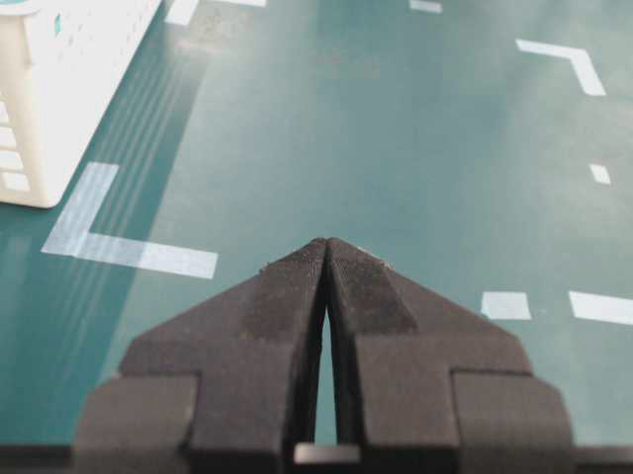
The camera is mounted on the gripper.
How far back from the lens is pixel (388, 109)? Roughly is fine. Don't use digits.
Forty-five centimetres.
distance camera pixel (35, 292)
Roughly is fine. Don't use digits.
Thirty centimetres.
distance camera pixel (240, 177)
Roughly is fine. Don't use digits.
Thirty-eight centimetres.
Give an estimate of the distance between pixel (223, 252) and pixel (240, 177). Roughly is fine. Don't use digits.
Six centimetres.
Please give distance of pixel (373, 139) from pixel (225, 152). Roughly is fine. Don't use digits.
Ten centimetres.
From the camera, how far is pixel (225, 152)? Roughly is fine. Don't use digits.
Thirty-nine centimetres.
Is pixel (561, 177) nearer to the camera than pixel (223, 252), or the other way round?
Pixel (223, 252).
